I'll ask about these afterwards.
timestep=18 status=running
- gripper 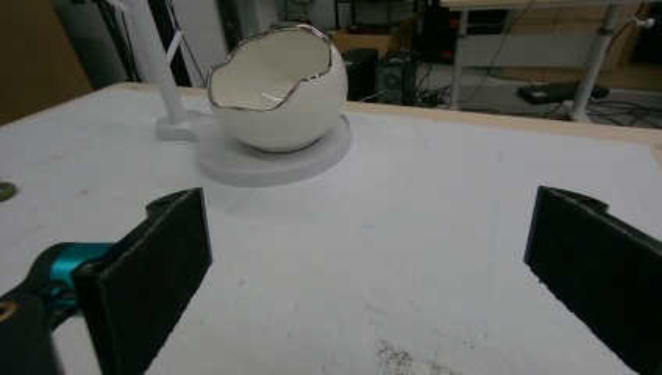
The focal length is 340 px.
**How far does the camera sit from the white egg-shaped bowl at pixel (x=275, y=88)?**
37.5 cm.

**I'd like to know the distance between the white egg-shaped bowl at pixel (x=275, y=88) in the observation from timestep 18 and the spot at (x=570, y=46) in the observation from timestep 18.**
159.1 cm.

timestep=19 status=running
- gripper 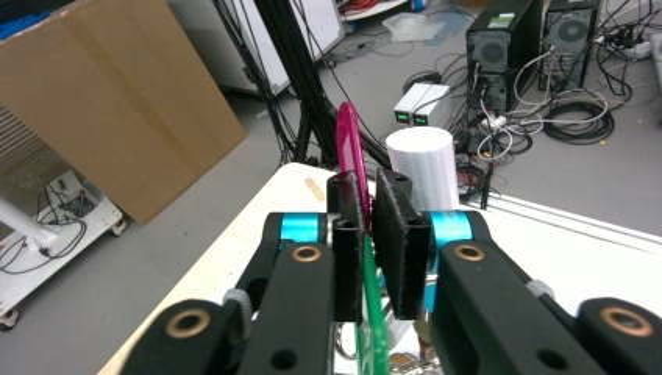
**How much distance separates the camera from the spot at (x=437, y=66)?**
184.9 cm.

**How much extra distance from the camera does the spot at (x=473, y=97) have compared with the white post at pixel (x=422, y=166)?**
132.0 cm.

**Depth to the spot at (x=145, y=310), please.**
126.4 cm.

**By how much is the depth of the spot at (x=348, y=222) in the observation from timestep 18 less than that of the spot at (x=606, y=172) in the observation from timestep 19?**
82.7 cm.

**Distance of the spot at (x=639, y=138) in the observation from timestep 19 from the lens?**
113.6 cm.

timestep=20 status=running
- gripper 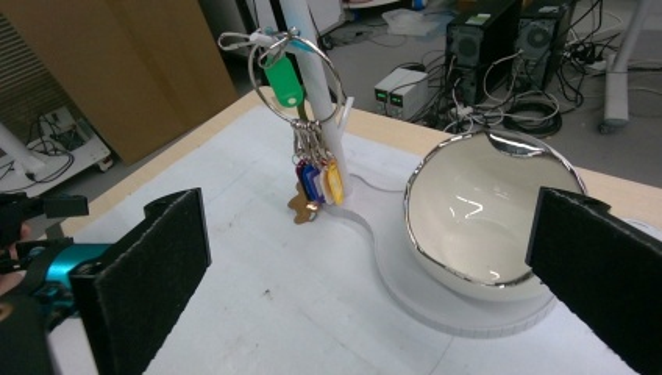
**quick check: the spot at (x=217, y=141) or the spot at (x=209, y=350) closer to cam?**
The spot at (x=209, y=350).

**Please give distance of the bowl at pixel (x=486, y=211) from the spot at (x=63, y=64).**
172.9 cm.

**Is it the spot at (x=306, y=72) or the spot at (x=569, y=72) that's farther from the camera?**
The spot at (x=569, y=72).

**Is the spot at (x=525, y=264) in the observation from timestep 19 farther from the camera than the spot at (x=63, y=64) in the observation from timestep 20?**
Nope.

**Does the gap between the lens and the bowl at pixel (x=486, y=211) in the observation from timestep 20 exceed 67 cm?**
Nope.

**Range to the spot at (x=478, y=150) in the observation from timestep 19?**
130.0 cm.

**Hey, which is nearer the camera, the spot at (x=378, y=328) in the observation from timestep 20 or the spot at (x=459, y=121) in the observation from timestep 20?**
The spot at (x=378, y=328) in the observation from timestep 20.

